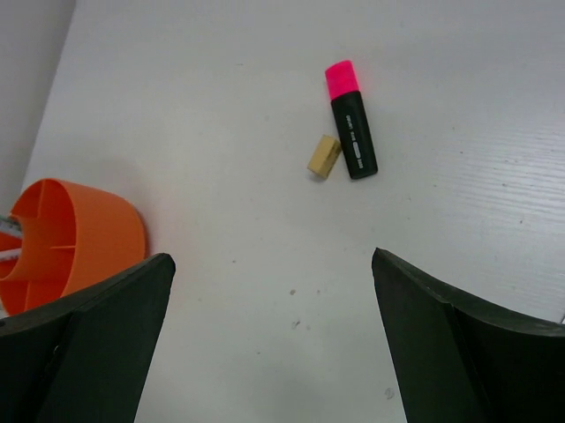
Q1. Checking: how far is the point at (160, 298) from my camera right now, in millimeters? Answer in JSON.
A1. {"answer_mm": 133}

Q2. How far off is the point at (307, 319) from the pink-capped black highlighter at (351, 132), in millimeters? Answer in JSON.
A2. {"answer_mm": 162}

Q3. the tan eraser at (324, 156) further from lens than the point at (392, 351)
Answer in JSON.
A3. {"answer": true}

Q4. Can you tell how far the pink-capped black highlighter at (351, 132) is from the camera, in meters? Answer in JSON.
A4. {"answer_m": 0.291}

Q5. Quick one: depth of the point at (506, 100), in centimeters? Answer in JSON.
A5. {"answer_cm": 25.2}

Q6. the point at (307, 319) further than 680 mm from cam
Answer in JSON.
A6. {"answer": false}

